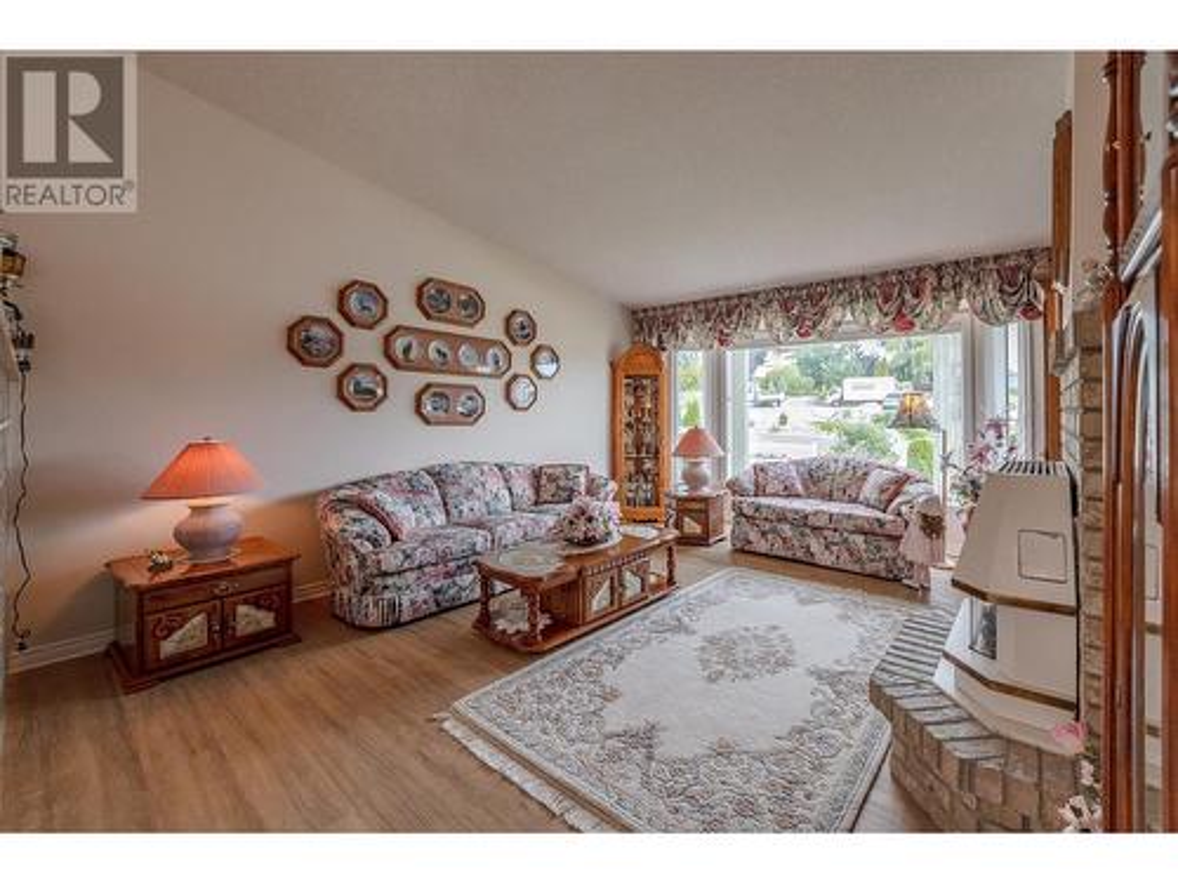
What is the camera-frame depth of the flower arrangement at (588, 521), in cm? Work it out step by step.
Opposite edges: (558, 522), (620, 521)
Real size across the line of sight: about 37.6 cm
Size in the image = sqrt((620 - 558)^2 + (522 - 521)^2) = 62 px
Focal length: about 510 px
Distance from the camera = focal length * real size / size in the image = 510 * 37.6 / 62 = 309.3 cm
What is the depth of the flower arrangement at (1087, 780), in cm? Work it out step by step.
Opposite edges: (1075, 719), (1082, 832)
Real size across the line of sight: about 26.8 cm
Size in the image = sqrt((1082 - 1075)^2 + (832 - 719)^2) = 113 px
Distance from the camera = focal length * real size / size in the image = 510 * 26.8 / 113 = 121.0 cm
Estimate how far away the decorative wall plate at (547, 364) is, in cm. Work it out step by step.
Opposite edges: (545, 344), (545, 380)
Real size across the line of sight: about 35.2 cm
Size in the image = 380 - 344 = 36 px
Distance from the camera = focal length * real size / size in the image = 510 * 35.2 / 36 = 498.7 cm
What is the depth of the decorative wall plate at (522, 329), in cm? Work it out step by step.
Opposite edges: (520, 308), (520, 346)
Real size across the line of sight: about 35.3 cm
Size in the image = 346 - 308 = 38 px
Distance from the camera = focal length * real size / size in the image = 510 * 35.3 / 38 = 473.8 cm
